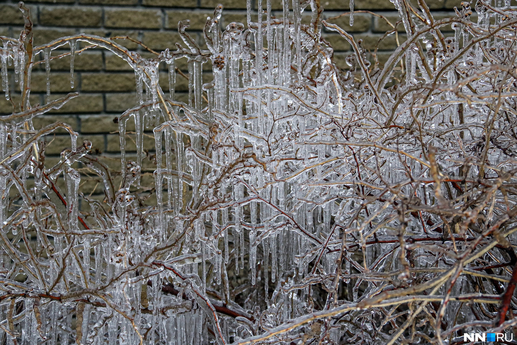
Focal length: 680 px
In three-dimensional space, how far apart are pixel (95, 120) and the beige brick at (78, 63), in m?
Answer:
~0.22 meters
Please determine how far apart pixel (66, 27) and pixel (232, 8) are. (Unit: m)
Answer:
~0.63 meters
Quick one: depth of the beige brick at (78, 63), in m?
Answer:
~2.59 meters
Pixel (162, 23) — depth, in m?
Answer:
~2.64 meters
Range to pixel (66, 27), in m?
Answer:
~2.56 meters
